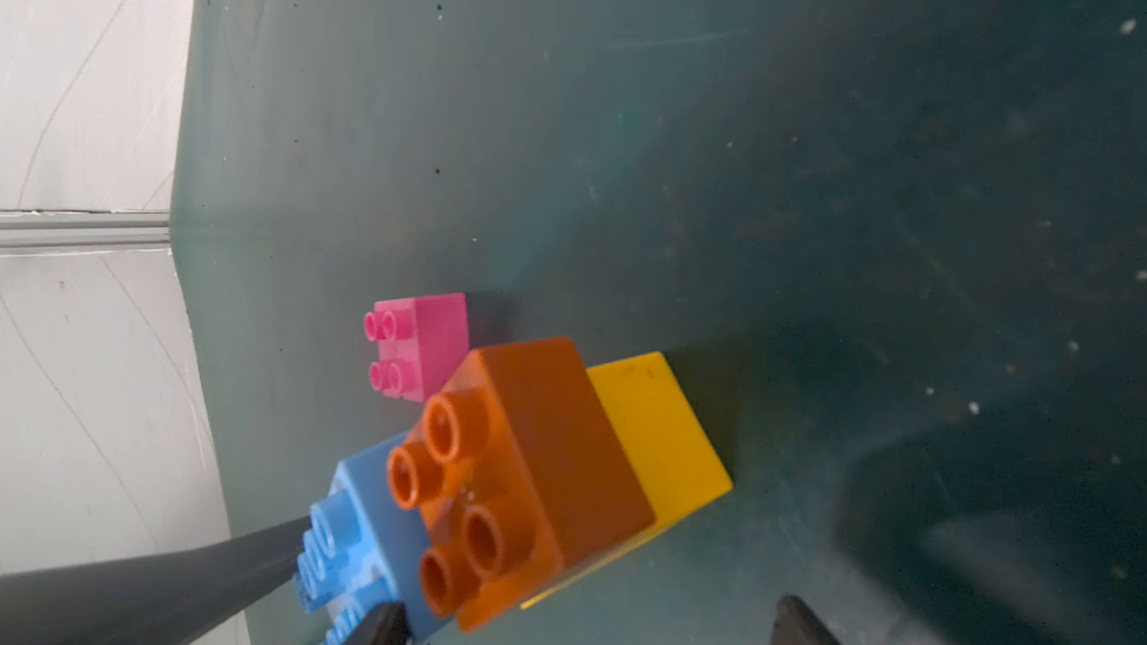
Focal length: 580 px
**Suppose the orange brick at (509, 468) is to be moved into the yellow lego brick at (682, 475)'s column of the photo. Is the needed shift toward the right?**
yes

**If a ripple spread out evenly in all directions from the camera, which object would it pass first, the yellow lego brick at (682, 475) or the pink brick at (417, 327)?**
the yellow lego brick

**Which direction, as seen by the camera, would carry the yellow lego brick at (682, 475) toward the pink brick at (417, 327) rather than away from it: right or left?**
left

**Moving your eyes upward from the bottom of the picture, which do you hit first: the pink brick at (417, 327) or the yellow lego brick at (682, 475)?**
the yellow lego brick

